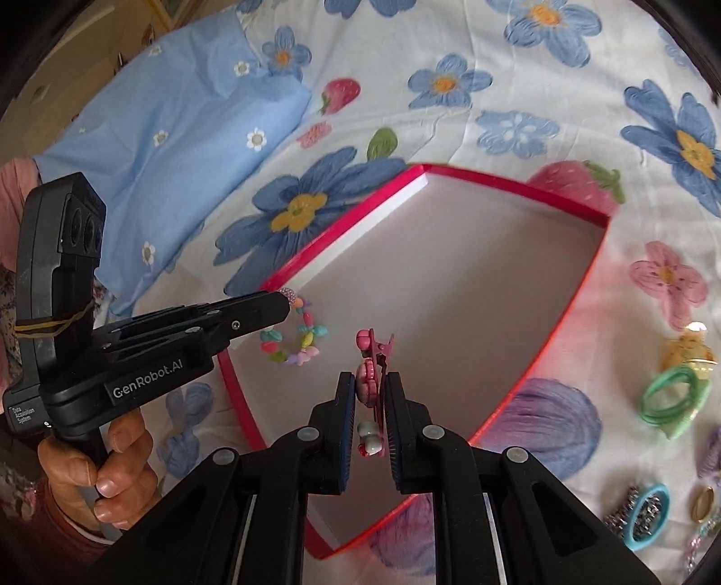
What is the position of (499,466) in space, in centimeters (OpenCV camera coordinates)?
(4.0, 4.7, 6.5)

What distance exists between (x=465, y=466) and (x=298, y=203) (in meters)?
0.37

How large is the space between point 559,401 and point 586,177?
0.766ft

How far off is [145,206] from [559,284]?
667 mm

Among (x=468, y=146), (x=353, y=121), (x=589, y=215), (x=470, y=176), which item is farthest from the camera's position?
(x=353, y=121)

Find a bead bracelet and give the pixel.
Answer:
[293, 338]

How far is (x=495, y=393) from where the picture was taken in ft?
0.45

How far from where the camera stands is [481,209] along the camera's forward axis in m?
0.23

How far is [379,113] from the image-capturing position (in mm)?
393

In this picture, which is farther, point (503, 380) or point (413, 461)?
point (503, 380)

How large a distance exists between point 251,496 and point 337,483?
0.03 meters

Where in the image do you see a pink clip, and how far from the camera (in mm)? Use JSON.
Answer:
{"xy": [371, 360], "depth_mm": 124}

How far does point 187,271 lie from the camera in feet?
1.23

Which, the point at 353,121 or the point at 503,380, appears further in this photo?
the point at 353,121

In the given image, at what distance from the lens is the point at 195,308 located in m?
0.16

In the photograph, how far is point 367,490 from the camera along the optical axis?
13.3 centimetres

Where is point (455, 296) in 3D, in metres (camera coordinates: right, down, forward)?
(0.063, -0.008, 0.190)

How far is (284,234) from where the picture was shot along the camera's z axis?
1.074 ft

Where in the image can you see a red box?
[604,221]

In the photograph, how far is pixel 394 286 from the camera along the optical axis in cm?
21.9
